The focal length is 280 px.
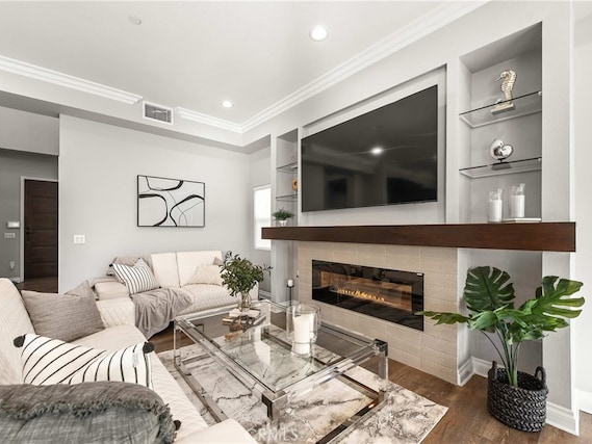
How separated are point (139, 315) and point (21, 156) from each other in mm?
4916

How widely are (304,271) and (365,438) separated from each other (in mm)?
1893

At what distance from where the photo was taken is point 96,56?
2647 millimetres

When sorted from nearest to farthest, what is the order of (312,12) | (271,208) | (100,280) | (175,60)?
(312,12) < (175,60) < (100,280) < (271,208)

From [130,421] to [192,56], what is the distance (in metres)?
2.93

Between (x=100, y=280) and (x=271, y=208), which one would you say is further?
(x=271, y=208)

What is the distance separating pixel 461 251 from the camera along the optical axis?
6.80ft

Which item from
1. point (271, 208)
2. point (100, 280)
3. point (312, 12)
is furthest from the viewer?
point (271, 208)

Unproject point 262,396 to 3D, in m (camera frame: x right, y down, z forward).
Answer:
(-0.15, 0.78, 1.25)

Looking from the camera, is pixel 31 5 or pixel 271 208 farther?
pixel 271 208

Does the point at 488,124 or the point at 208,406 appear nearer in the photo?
the point at 208,406

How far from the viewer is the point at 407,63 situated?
2.41 m

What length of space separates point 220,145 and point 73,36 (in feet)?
7.10

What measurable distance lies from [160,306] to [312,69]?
114 inches

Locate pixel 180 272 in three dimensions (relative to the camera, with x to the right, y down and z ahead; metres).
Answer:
(-1.54, 0.68, 3.71)

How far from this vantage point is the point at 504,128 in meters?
2.12

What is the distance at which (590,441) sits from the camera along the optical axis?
1546 millimetres

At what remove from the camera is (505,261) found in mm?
2080

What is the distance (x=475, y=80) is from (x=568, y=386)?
2.17m

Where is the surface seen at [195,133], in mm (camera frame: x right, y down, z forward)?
(-1435, -1254, 3964)

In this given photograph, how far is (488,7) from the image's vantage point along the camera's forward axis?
195 centimetres

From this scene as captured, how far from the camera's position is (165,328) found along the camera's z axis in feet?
9.92

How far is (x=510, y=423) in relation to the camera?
1.62 meters
